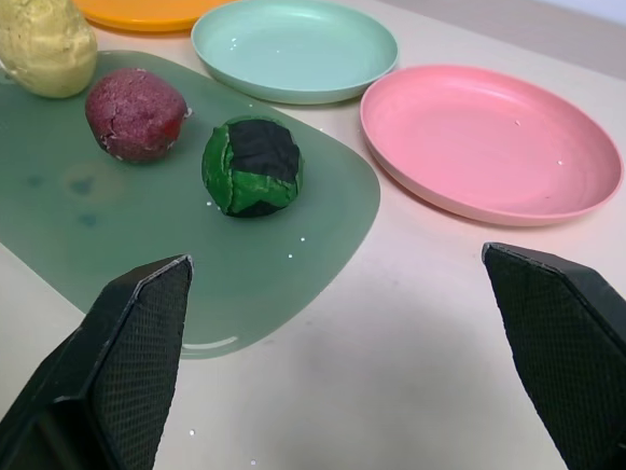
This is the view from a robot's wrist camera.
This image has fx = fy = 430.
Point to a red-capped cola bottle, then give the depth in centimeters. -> I'd need a view that shows the red-capped cola bottle, and this one doesn't.
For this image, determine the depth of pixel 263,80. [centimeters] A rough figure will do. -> Approximately 38 cm.
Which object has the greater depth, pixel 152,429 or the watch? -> This photo doesn't show any watch.
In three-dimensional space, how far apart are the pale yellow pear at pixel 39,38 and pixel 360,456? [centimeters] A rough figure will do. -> Approximately 32 cm.
